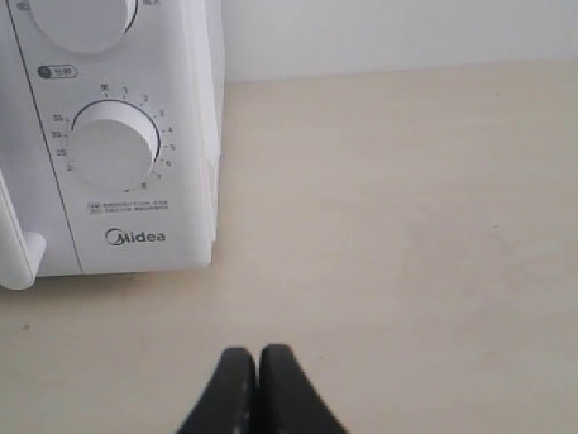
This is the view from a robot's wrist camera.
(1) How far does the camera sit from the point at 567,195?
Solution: It's roughly 48.4 cm from the lens.
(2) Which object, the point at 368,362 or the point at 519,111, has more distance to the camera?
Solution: the point at 519,111
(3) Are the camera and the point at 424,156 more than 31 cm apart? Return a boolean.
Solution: true
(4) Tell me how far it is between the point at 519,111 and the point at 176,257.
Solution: Estimated: 38.4 cm.
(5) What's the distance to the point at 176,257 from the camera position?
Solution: The camera is 38.2 cm from the point at 176,257.
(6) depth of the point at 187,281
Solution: The point at 187,281 sits about 40.6 cm away.
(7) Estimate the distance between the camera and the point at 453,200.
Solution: Around 48.0 cm.
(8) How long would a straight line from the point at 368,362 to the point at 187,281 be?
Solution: Around 13.1 cm.
